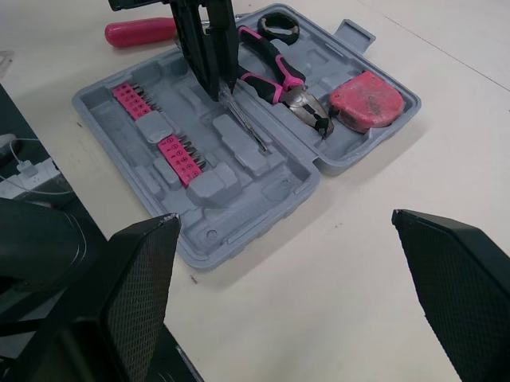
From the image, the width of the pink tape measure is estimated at 5.8 centimetres.
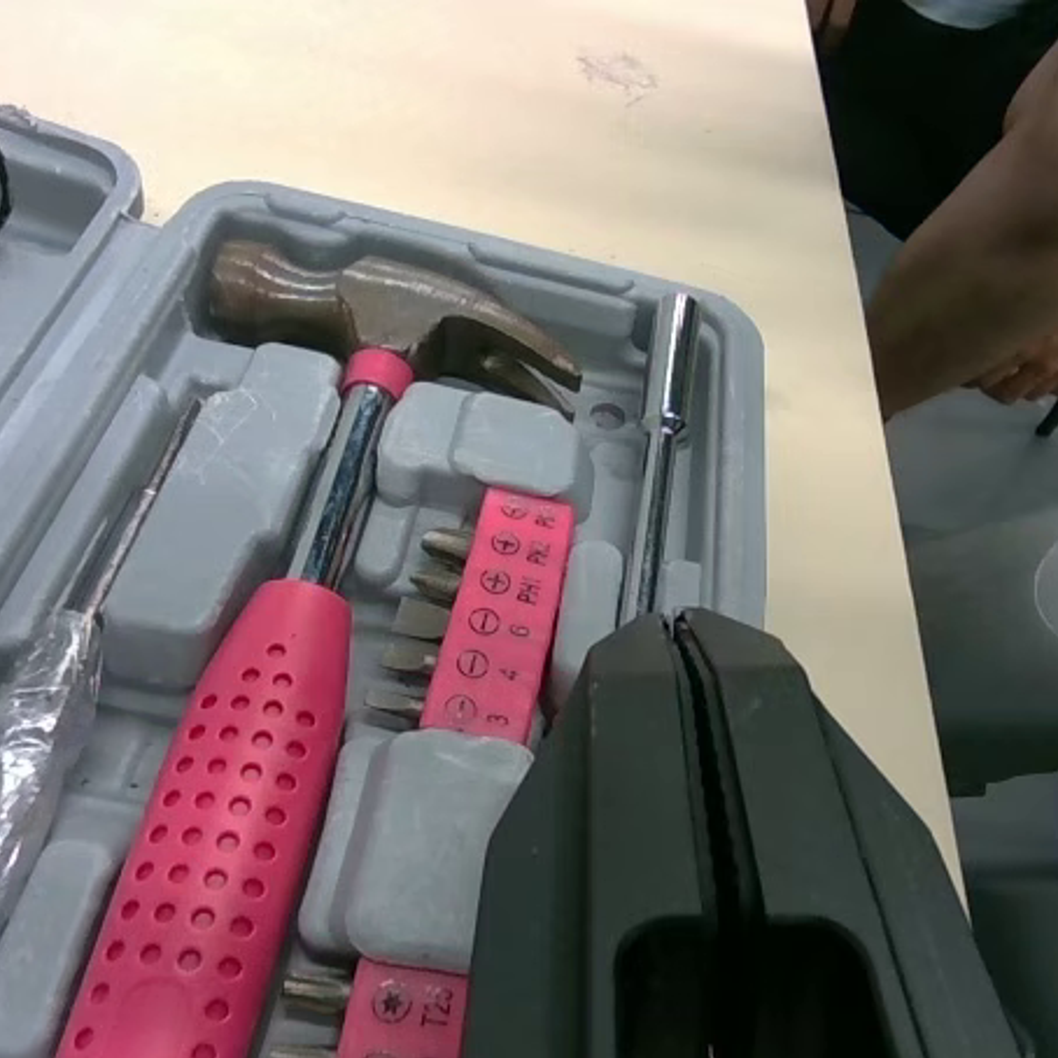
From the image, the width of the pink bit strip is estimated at 1.6 centimetres.
